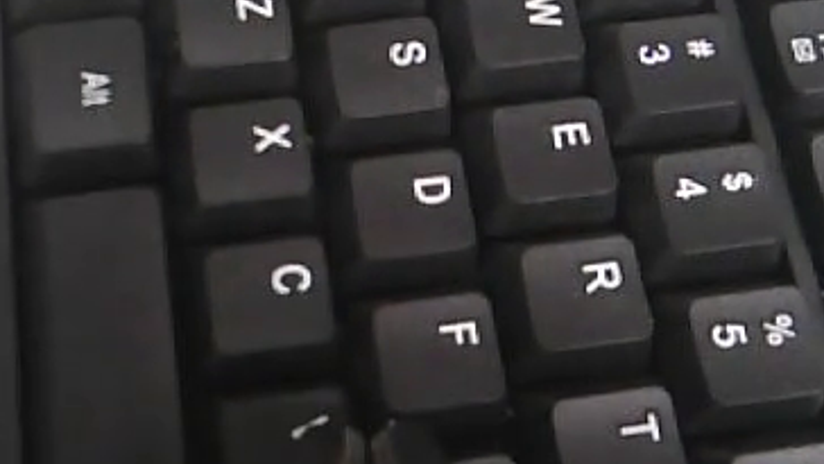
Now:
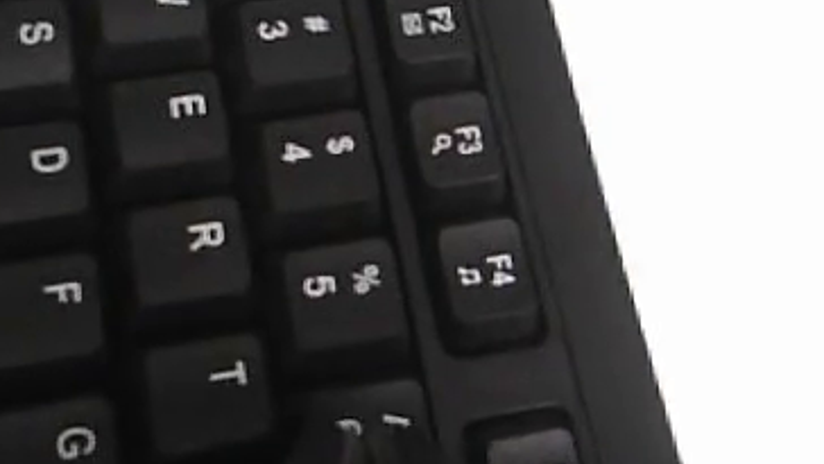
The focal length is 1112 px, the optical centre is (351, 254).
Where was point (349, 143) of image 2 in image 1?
[747, 180]
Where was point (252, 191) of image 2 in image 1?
[641, 229]
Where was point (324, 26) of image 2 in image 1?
[709, 50]
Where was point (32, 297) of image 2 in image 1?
[429, 337]
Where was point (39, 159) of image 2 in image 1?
[422, 189]
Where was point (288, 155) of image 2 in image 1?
[682, 191]
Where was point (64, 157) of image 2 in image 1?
[447, 187]
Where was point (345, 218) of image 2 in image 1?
[744, 261]
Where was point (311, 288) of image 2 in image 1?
[720, 338]
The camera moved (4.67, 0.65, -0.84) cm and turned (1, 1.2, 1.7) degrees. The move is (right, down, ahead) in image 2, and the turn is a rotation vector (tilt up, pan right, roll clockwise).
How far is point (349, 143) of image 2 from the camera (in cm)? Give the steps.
In image 1: (747, 180)
Lens distortion: small
Corrected for the turn = (747, 180) rotated by (-1, -1.2, -1.7) degrees = (718, 189)
Shift in x = 718 − 349 = 369 px
Pixels from centre = 718 − 351 = 367 px
Depth = (focal length × move right − pixels from centre × move ahead) ÷ shift = (1112 × 4.67 − 367 × (-0.84)) ÷ 369 = (5193.04 − (-308.28)) ÷ 369 = 5501.32 ÷ 369 = 14.9 cm
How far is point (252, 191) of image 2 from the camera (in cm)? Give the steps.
In image 1: (641, 229)
Lens distortion: small
Corrected for the turn = (641, 229) rotated by (-1, -1.2, -1.7) degrees = (616, 240)
Shift in x = 616 − 252 = 364 px
Pixels from centre = 616 − 351 = 265 px
Depth = (focal length × move right − pixels from centre × move ahead) ÷ shift = (1112 × 4.67 − 265 × (-0.84)) ÷ 364 = (5193.04 − (-222.6)) ÷ 364 = 5415.64 ÷ 364 = 14.9 cm
